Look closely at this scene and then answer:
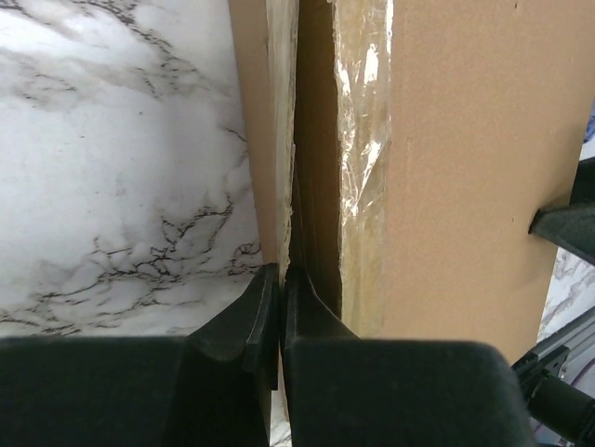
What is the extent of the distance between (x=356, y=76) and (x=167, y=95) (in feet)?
0.232

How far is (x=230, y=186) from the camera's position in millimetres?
157

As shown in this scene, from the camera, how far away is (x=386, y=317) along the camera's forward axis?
0.161m

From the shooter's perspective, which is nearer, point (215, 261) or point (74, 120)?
point (74, 120)

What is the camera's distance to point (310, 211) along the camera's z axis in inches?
5.05

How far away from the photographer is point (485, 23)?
14.0 centimetres

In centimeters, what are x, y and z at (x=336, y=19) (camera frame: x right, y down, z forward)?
(0.9, -5.5, 9.5)

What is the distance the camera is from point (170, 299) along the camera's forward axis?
15.6 centimetres

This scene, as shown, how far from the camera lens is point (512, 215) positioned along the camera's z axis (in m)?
0.191

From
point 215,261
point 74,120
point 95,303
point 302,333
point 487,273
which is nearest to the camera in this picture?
point 302,333

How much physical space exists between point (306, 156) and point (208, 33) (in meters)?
0.061

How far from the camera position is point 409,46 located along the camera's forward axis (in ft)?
0.406

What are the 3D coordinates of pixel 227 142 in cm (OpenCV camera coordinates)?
(-3.0, -3.5, 15.0)

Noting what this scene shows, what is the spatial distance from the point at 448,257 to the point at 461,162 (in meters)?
0.045

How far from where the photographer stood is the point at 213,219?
15.7 centimetres

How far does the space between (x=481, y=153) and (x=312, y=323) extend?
122 mm

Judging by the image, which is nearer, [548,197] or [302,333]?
[302,333]

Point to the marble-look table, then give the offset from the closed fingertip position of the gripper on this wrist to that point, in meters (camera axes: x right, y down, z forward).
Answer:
(121, 168), offset (-0.058, -0.040, -0.019)
